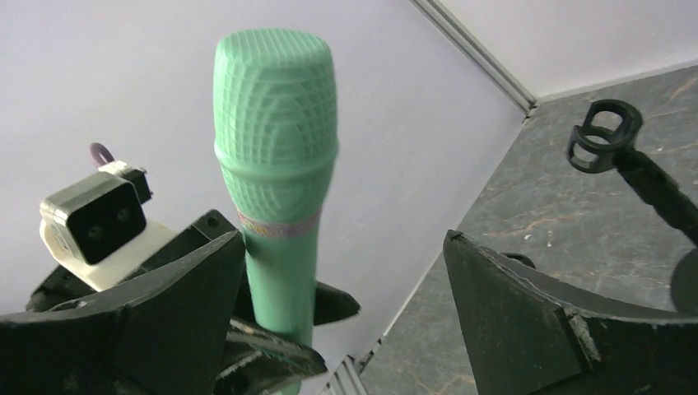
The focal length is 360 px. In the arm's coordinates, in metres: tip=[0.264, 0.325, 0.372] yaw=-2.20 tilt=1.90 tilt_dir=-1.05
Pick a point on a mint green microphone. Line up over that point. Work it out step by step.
Mint green microphone: at (275, 90)
Spot straight below the gripper: (343, 238)
Offset right in the picture: about 0.036 m (as if seen from straight overhead; perspective puts the point's pixel left of the landing spot)
Offset up in the picture: about -0.031 m (as if seen from straight overhead; perspective puts the point's pixel above the landing spot)
Picture right, in the arm's axes = (cos(yaw), sin(yaw)) = (cos(-2.20), sin(-2.20)) = (-0.589, -0.808)
Picture up, in the arm's axes = (-sin(yaw), cos(yaw)) = (0.808, -0.589)
Move = offset right * picture right + offset up * picture up = 0.036 * (-0.589, -0.808) + (-0.031) * (0.808, -0.589) = (-0.046, -0.011) m
New position = tip + move = (0.264, 0.325) + (-0.046, -0.011) = (0.218, 0.314) m
Distance to move = sqrt((-0.046)^2 + (-0.011)^2) = 0.047 m
Lined up before moving (within 0.02 m)? 0.047 >= 0.02, so no
